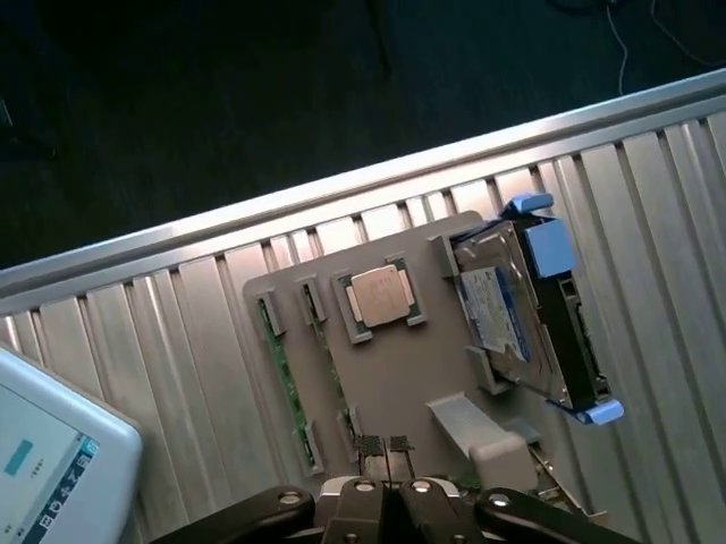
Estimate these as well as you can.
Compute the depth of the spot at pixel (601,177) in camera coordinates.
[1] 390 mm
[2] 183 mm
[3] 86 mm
[1] 390 mm
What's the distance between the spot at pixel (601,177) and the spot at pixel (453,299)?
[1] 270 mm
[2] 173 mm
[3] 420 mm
[2] 173 mm
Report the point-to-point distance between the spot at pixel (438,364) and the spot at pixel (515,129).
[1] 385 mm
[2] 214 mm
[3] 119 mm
[2] 214 mm
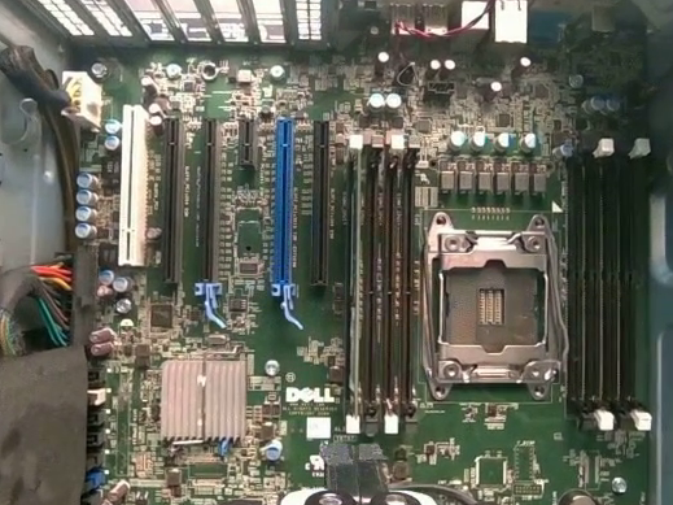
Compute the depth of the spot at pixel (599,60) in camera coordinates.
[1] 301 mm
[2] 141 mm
[1] 301 mm
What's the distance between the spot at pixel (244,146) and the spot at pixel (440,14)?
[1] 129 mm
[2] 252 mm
[1] 129 mm
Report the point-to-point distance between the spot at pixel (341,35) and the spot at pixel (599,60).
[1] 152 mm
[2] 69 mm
[1] 152 mm
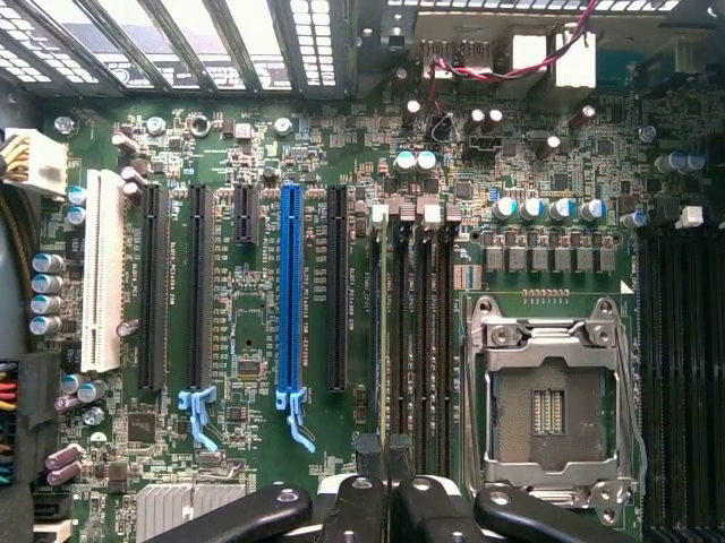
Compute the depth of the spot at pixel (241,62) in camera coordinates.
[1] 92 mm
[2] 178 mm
[2] 178 mm
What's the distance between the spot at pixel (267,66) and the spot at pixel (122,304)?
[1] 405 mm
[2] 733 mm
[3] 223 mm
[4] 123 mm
[4] 123 mm
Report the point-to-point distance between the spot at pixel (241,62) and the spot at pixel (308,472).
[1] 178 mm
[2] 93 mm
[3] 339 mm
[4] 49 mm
[1] 178 mm
